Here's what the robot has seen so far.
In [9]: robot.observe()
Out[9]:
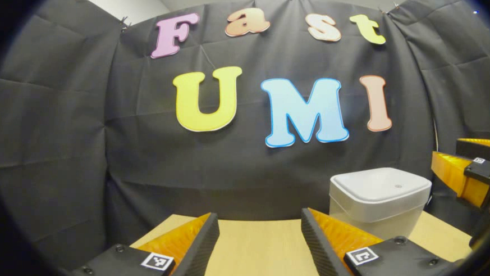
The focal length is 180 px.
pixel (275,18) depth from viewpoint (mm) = 759
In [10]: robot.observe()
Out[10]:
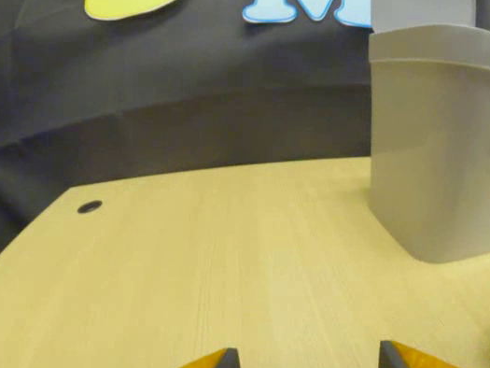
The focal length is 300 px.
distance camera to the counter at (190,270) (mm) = 354
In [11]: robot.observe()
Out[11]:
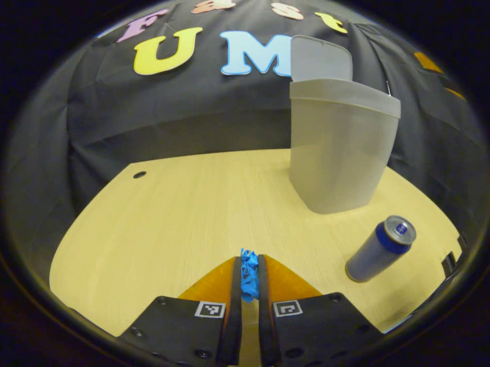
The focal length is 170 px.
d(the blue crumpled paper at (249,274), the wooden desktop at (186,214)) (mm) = 288
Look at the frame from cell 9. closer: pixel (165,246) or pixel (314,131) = pixel (165,246)
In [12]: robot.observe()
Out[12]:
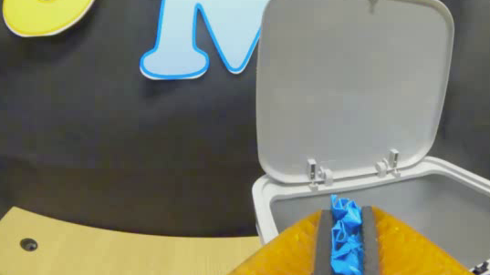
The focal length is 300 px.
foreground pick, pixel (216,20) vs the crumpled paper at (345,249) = crumpled paper at (345,249)
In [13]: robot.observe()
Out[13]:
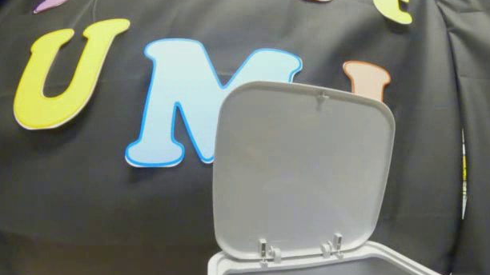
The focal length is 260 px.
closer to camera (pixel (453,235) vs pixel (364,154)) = pixel (364,154)
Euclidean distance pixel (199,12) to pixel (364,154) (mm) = 614
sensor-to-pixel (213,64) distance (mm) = 628
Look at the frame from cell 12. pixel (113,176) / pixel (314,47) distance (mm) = 516
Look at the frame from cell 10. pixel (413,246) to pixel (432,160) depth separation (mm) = 50
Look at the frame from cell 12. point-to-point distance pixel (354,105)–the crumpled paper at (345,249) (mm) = 201
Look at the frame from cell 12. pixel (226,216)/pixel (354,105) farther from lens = pixel (226,216)
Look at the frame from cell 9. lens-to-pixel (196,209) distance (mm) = 819
